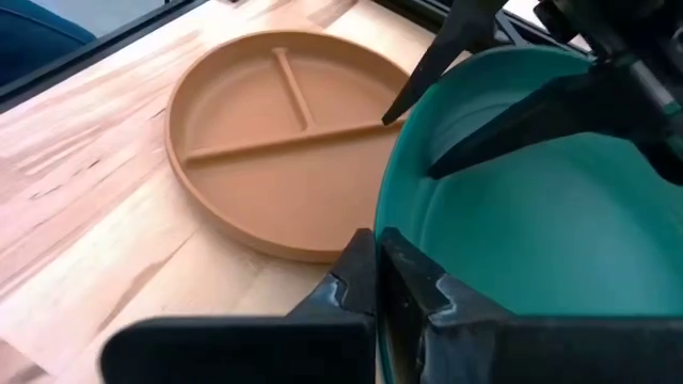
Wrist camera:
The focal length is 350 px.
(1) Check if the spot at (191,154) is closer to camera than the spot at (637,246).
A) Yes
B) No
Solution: B
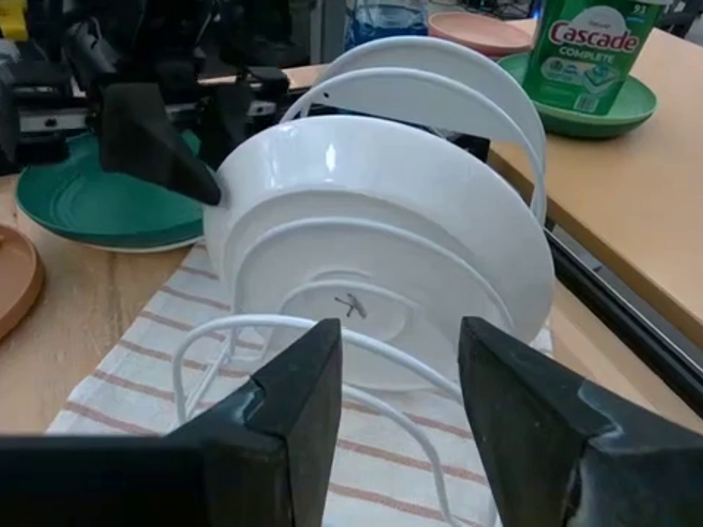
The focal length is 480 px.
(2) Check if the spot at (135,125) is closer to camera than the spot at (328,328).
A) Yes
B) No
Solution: B
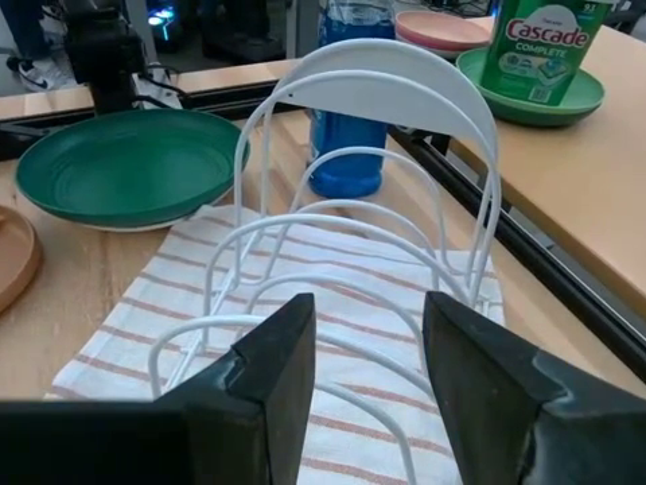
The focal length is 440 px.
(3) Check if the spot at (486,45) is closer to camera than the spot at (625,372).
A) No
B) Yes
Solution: A
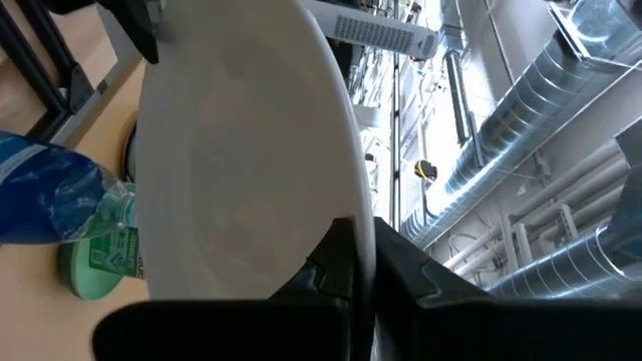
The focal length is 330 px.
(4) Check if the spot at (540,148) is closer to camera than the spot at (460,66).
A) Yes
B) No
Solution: A
